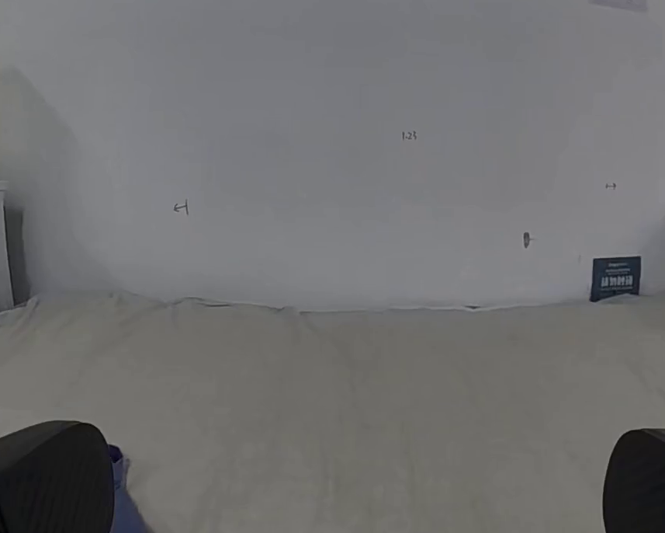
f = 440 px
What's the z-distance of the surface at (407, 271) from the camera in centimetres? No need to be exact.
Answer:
120 cm or so.
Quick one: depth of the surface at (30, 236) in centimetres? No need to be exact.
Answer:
129 cm from the camera.
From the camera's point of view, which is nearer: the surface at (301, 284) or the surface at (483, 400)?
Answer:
The surface at (483, 400) is the nearer one.
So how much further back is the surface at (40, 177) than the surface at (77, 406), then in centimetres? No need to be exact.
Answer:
By about 65 cm.
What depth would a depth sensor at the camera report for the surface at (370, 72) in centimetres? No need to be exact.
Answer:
Estimated at 110 cm.
